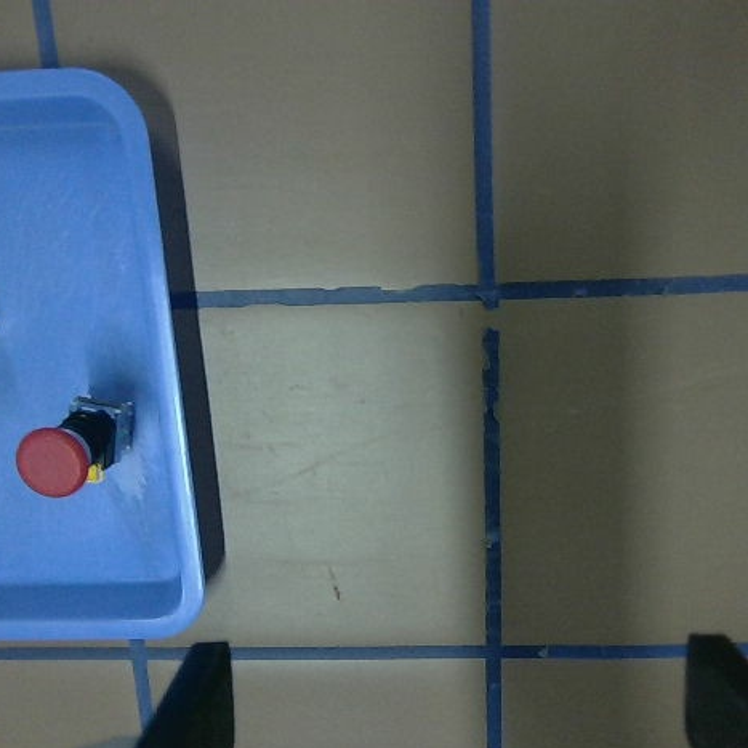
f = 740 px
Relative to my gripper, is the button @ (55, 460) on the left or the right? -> Left.
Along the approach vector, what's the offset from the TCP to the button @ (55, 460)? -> It's 0.226 meters.
